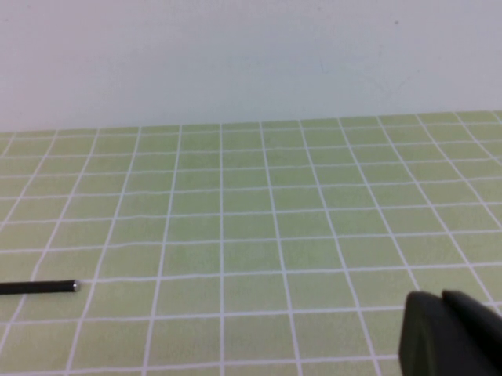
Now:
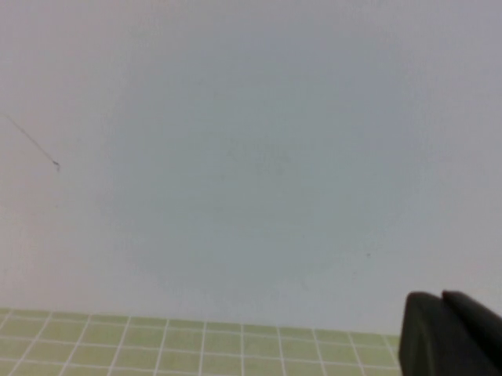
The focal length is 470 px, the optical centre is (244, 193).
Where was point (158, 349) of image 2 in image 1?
[174, 153]
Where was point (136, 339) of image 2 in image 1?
[151, 146]
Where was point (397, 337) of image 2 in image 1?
[431, 114]
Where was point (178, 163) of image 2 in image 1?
out of view
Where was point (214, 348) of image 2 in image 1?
[234, 146]
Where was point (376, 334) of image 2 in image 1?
[408, 114]
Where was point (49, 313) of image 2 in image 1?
[56, 132]
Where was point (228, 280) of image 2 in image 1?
[240, 73]
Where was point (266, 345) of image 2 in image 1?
[288, 138]
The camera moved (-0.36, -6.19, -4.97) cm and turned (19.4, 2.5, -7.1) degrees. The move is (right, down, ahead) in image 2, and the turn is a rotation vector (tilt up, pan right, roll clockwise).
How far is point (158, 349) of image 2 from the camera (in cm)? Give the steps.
Match in image 1: (174, 153)
Lens distortion: small
With the camera's turn undone = (174, 153) rotated by (-19.4, -2.5, 7.1) degrees = (146, 305)
Shift in y = 305 - 349 = -44 px
Pixels from centre = 305 - 193 = 112 px
Depth = (focal length * move down - pixels from centre * move ahead) / shift = (470 * (-6.19) - 112 * (-4.97)) / (-44) = (-2909.3 - (-556.64)) / (-44) = -2352.66 / (-44) = 53.5 cm
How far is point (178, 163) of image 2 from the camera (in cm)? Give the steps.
Match in image 1: out of view, so can't triangulate
Estimated depth ~ 54.2 cm
